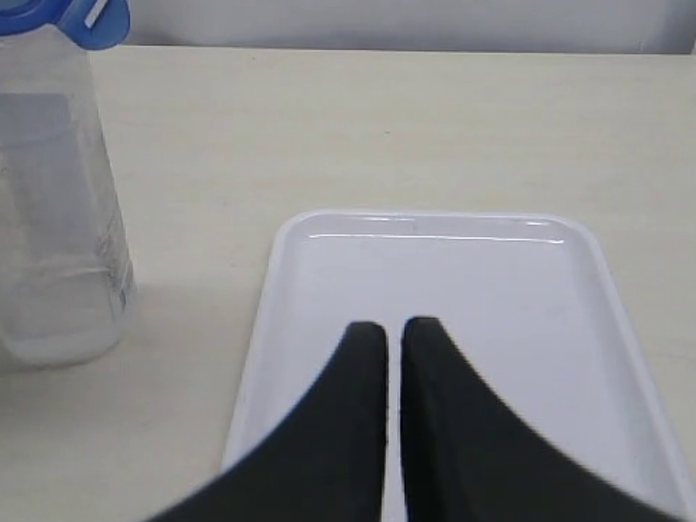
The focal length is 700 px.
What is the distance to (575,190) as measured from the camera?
0.491 m

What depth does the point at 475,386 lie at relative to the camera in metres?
0.091

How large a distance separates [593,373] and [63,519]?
25.3 cm

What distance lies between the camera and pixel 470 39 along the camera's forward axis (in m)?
0.689

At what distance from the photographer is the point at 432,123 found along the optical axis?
565mm

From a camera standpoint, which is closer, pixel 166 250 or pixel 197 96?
pixel 166 250

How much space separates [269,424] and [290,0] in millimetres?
459

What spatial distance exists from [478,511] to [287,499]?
0.055 feet

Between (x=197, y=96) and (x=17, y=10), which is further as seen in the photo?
(x=197, y=96)

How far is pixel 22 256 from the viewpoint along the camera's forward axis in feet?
1.112

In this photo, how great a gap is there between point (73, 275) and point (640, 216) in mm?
351

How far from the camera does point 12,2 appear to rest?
24.4 cm

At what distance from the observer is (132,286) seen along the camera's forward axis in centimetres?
38.2

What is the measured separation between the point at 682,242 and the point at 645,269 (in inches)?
1.67

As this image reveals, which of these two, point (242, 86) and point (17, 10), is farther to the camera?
point (242, 86)

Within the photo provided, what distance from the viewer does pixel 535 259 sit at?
428 millimetres

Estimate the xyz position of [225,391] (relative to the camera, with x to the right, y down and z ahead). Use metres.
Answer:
(-0.060, 0.064, 0.356)

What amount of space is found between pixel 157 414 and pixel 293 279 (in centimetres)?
10.9

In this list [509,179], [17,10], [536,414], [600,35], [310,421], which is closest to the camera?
[310,421]

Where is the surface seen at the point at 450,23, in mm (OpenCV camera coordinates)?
(101, -234, 678)

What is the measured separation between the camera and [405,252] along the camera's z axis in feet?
1.428

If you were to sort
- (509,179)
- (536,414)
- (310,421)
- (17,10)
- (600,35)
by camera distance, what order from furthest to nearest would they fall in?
(600,35)
(509,179)
(536,414)
(17,10)
(310,421)

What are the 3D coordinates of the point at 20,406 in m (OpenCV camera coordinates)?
(-0.156, 0.069, 0.350)
